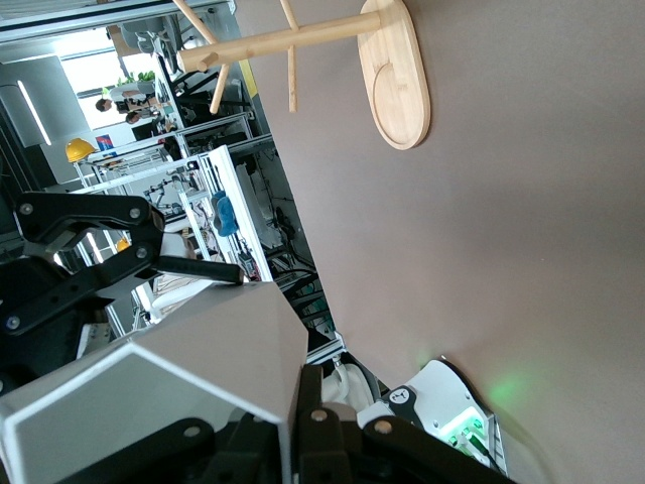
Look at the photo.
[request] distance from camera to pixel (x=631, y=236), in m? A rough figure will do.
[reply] about 0.35m
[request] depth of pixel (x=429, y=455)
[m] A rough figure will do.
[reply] about 0.10m
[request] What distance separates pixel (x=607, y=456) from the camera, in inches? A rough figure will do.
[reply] about 19in
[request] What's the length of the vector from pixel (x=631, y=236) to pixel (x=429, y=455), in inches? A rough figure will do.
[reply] about 14in
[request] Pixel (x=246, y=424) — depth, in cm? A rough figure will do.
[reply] about 11cm
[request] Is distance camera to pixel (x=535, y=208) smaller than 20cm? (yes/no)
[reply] no
